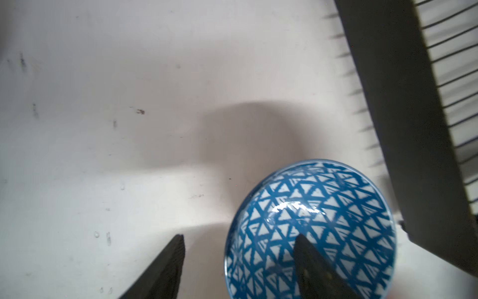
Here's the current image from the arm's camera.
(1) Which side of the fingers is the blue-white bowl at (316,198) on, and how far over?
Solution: The side-to-side move that centers the gripper on the blue-white bowl at (316,198) is 0.069 m to the right.
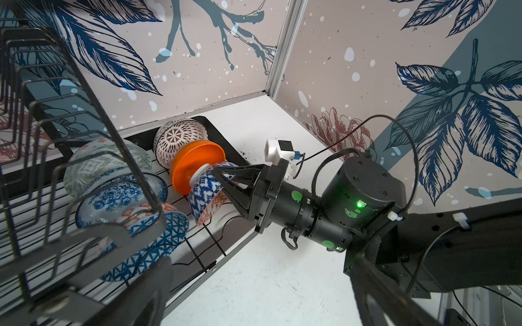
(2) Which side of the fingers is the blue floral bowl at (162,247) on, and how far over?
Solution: The side-to-side move that centers the gripper on the blue floral bowl at (162,247) is 0.140 m to the left.
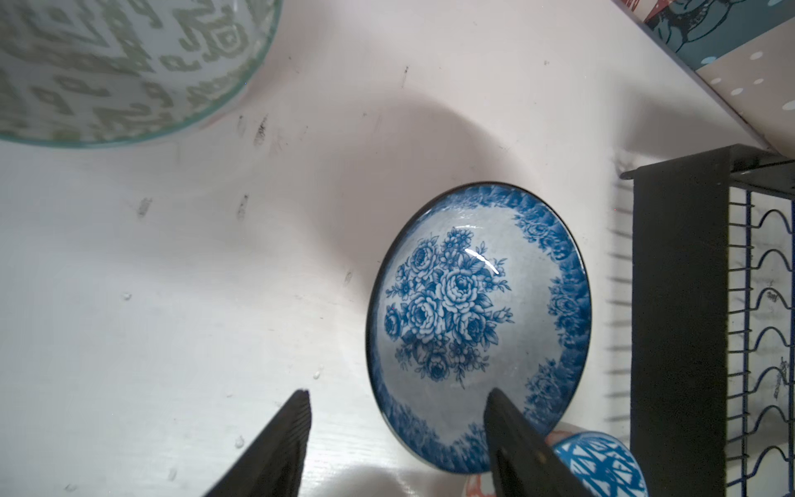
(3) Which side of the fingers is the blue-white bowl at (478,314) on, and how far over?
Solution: The side-to-side move that centers the gripper on the blue-white bowl at (478,314) is 0.053 m to the right.
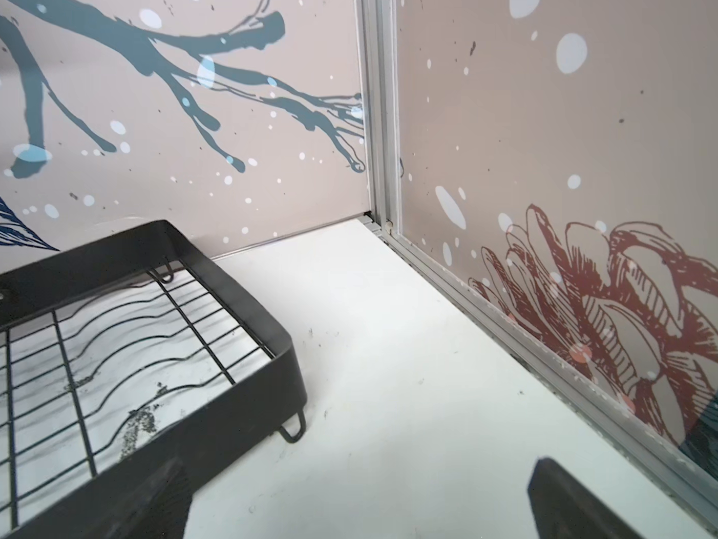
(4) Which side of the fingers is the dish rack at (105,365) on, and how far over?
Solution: The side-to-side move that centers the gripper on the dish rack at (105,365) is 0.207 m to the left.
